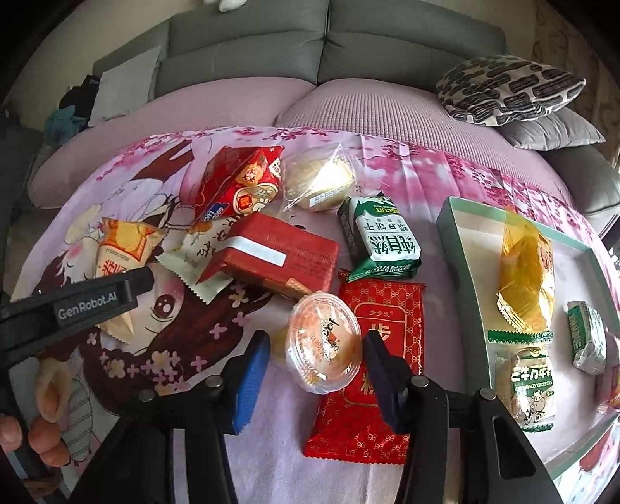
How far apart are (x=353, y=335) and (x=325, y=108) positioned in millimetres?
419

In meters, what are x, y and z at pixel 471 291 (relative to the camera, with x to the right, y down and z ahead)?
(0.094, 0.011, 0.121)

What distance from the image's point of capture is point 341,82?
1.815 feet

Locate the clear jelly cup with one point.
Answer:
[323,344]

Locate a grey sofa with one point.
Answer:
[248,35]

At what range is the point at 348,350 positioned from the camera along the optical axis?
106 millimetres

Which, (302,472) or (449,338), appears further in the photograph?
(449,338)

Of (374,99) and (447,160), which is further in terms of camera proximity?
(374,99)

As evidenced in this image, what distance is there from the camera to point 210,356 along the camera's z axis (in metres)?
0.126

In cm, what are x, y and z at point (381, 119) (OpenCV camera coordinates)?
(11.3, -26.0, 33.0)

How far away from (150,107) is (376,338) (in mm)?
914

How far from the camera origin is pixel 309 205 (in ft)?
0.539

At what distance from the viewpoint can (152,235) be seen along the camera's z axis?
0.162 m

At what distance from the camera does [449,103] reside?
37.4cm

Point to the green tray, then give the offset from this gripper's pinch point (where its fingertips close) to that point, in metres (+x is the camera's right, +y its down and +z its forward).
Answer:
(457, 232), offset (0.099, -0.065, 0.014)

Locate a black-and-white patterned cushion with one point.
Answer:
[508,87]

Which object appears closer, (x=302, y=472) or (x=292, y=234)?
(x=302, y=472)

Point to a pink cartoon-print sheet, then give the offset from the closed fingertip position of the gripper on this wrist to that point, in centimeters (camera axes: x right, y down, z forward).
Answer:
(147, 341), offset (-11.3, 0.9, -0.2)

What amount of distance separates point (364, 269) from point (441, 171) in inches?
8.06

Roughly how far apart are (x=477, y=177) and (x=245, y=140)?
0.318 m

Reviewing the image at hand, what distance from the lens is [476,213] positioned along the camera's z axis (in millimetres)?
170

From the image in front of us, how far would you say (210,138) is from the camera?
10.84 inches
